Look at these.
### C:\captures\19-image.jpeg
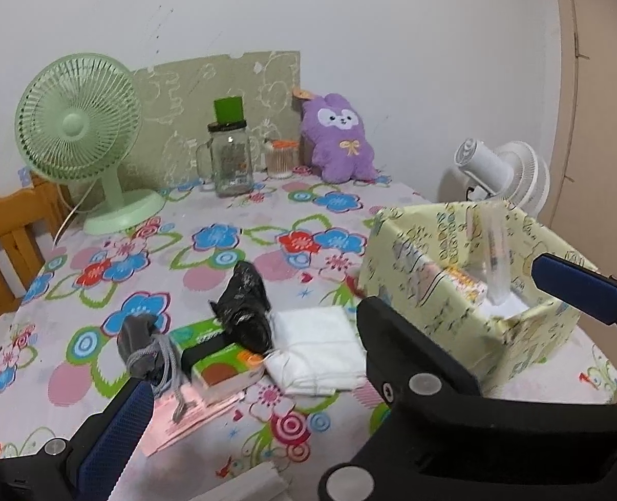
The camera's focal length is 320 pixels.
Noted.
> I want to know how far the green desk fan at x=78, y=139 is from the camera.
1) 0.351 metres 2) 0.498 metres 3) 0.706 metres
1)
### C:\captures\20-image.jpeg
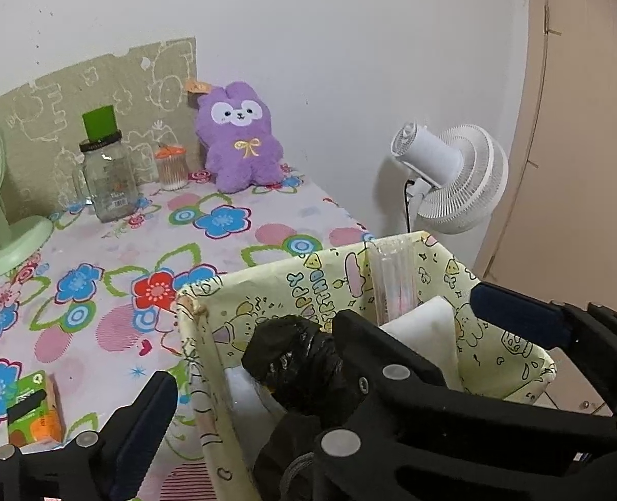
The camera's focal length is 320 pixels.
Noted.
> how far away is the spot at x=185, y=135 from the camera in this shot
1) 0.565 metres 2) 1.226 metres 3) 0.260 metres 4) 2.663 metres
1)
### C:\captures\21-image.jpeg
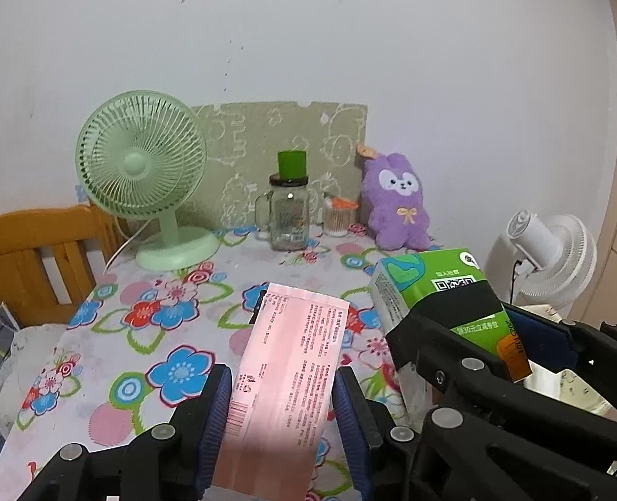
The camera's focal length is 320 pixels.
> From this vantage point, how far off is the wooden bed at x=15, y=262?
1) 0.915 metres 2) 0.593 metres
2)
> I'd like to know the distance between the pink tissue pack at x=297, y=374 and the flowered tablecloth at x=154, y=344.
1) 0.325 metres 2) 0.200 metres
1)
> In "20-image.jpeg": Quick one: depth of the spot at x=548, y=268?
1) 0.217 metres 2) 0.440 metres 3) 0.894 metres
3)
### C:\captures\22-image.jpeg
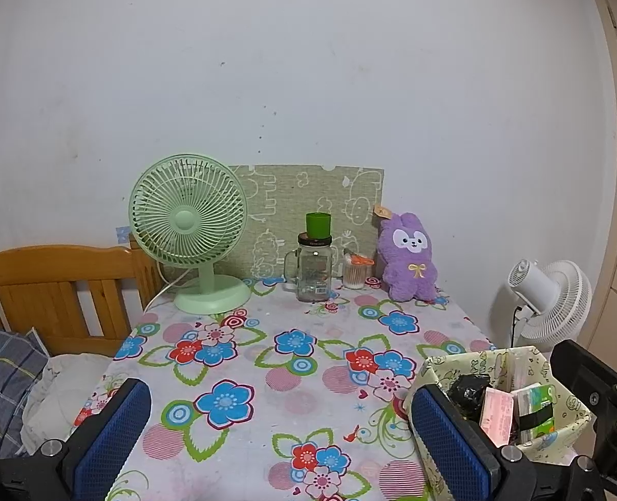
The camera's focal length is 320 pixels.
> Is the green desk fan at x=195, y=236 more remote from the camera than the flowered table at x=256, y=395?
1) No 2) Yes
2)
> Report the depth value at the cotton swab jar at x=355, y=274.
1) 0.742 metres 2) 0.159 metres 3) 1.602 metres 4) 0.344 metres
1)
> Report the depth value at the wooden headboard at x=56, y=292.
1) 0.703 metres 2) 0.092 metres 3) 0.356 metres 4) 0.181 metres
1)
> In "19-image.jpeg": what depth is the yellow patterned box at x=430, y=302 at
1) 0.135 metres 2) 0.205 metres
2)
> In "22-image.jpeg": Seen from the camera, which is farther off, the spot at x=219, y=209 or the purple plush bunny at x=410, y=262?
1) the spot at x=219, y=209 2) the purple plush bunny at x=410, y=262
2)
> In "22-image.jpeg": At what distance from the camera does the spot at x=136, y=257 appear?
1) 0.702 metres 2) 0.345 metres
1)
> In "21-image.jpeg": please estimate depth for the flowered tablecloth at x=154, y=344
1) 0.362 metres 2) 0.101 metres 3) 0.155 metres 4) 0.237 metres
1)
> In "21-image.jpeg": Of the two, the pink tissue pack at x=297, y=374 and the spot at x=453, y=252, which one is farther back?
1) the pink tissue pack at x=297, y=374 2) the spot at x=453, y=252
2)
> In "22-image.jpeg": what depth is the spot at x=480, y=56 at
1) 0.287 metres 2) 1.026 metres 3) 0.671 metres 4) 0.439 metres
3)
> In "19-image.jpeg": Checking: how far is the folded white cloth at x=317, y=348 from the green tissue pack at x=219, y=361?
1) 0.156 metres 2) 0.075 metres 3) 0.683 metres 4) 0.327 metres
2)
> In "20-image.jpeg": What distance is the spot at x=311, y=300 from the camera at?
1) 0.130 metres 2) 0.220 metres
2)
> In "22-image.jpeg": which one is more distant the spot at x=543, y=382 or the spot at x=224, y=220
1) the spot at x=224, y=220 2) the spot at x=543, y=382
1)
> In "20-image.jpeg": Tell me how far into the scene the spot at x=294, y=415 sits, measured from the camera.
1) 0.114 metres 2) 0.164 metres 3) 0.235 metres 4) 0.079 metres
2)
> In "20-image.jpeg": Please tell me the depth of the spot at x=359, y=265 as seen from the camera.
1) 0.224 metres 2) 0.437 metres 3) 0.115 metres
1)
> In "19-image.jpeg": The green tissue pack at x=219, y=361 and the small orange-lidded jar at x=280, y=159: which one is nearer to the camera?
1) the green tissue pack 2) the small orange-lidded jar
1)
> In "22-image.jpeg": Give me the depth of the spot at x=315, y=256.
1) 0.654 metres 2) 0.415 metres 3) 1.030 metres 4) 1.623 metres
1)
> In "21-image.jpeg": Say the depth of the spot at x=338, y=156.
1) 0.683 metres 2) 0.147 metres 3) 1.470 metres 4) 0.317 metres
1)
